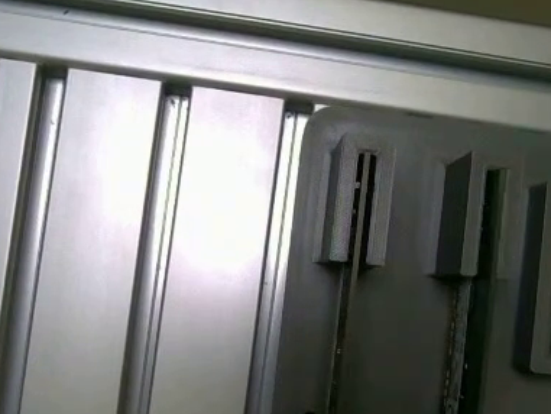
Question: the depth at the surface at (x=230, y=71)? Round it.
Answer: 19 centimetres

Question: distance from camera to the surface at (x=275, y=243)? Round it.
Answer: 18 centimetres

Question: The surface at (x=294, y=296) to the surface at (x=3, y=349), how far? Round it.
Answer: 9 centimetres

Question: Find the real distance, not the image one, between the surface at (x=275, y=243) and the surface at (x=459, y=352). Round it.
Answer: 7 centimetres

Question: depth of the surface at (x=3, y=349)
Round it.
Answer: 17 centimetres

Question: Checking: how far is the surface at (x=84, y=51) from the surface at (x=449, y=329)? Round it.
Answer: 14 centimetres

